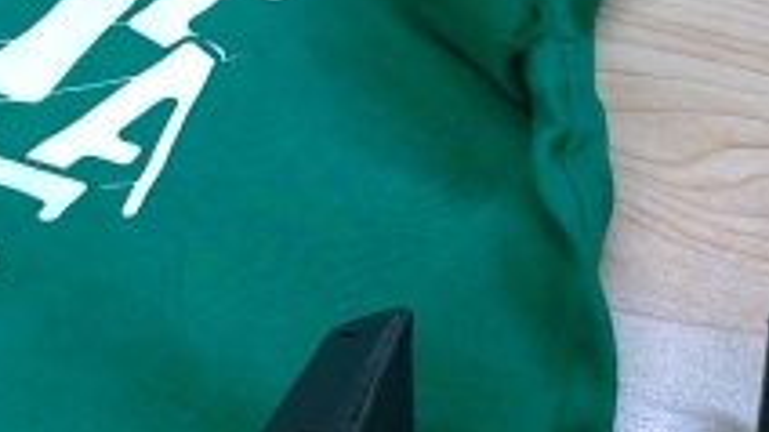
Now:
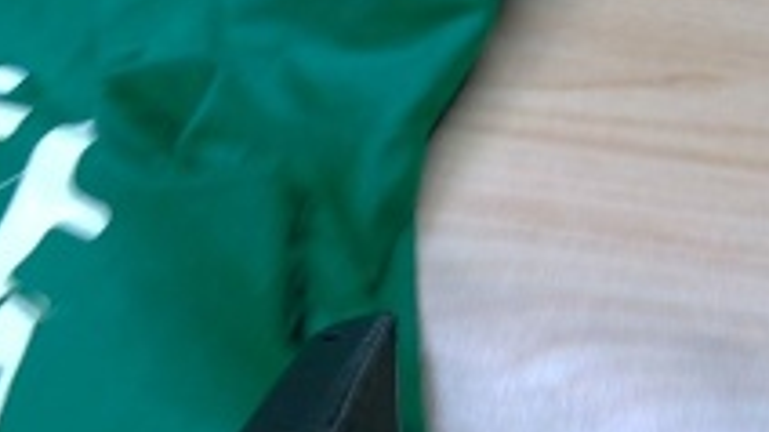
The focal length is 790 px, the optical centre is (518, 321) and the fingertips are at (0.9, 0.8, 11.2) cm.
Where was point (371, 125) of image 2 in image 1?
out of view
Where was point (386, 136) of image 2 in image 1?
out of view
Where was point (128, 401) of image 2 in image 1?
[306, 140]
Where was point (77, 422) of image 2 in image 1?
[255, 152]
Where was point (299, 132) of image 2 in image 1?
out of view
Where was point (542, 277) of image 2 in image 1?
[717, 91]
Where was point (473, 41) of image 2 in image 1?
out of view
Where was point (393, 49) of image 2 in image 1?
out of view
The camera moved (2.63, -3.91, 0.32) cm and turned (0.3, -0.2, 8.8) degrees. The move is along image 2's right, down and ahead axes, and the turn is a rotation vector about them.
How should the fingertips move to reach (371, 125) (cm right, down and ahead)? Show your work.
Same point in image 1: out of view, so can't triangulate
Depth ≈ 14.9 cm
Right of the camera = (x - centre x) * depth / focal length = (371 - 518) * 14.9 / 790 = -2.8 cm
Down from the camera = (y - centre y) * depth / focal length = (125 - 321) * 14.9 / 790 = -3.7 cm
From the fingertips = (right, down, depth) - fingertips = (-2.8, -3.7, 14.9) - (0.9, 0.8, 11.2) = (-3.7, -4.5, 3.7) cm
Would the fingertips close on that exact spot? no
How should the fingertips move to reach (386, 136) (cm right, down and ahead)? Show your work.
Same point in image 1: out of view, so can't triangulate
Depth ≈ 14.7 cm
Right of the camera = (x - centre x) * depth / focal length = (386 - 518) * 14.7 / 790 = -2.5 cm
Down from the camera = (y - centre y) * depth / focal length = (136 - 321) * 14.7 / 790 = -3.4 cm
From the fingertips = (right, down, depth) - fingertips = (-2.5, -3.4, 14.7) - (0.9, 0.8, 11.2) = (-3.4, -4.2, 3.5) cm
Would the fingertips close on that exact spot? no
